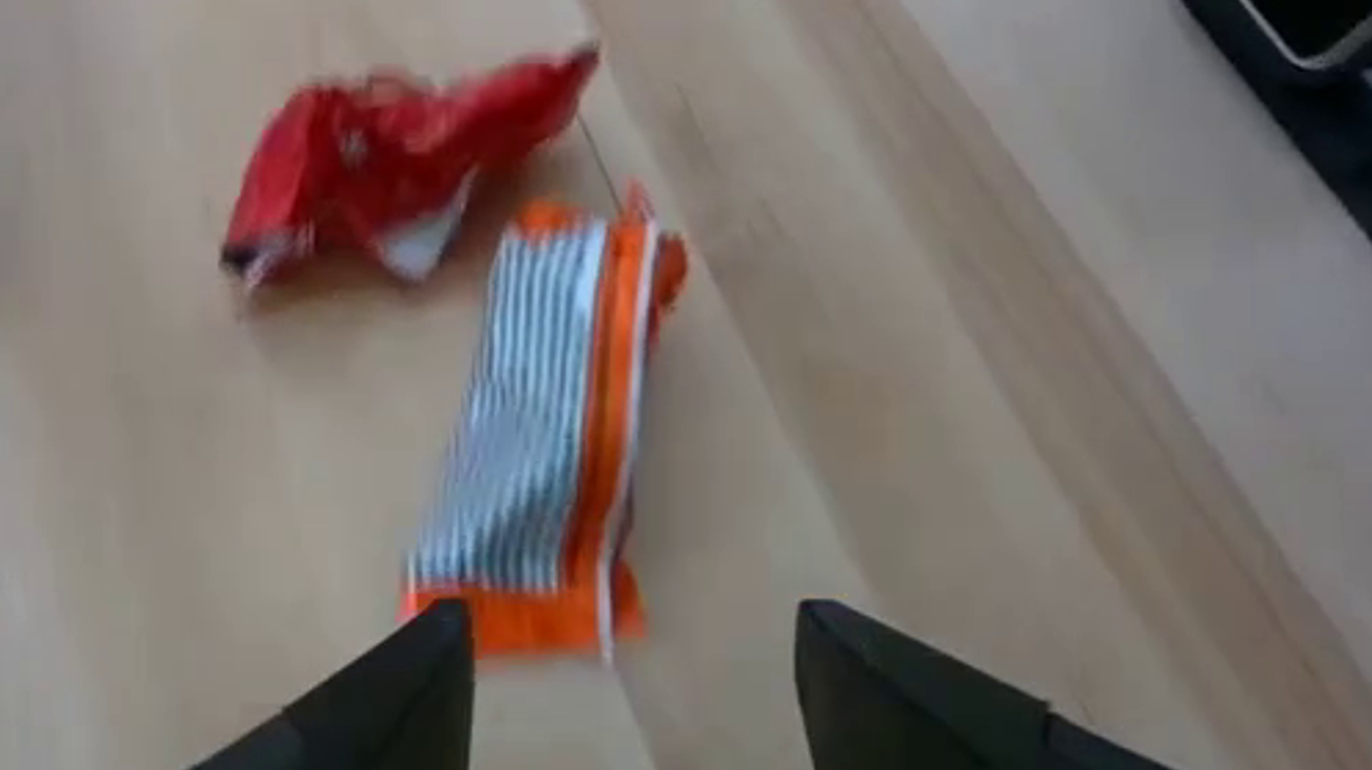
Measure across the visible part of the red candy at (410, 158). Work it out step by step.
True span ~ 3.4 cm
Opposite edges: (401, 76), (424, 270)
Apparent span = sqrt((424 - 401)**2 + (270 - 76)**2) = 195 px
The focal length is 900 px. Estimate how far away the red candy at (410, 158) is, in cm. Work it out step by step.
Depth = focal length * true span / apparent span = 900 * 3.4 / 195 = 15.7 cm
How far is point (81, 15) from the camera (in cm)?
18.7
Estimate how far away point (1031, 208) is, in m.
0.187
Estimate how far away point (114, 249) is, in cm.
16.8
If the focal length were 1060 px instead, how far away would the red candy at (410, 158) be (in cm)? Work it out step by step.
Depth = focal length * true span / apparent span = 1060 * 3.4 / 195 = 18.5 cm
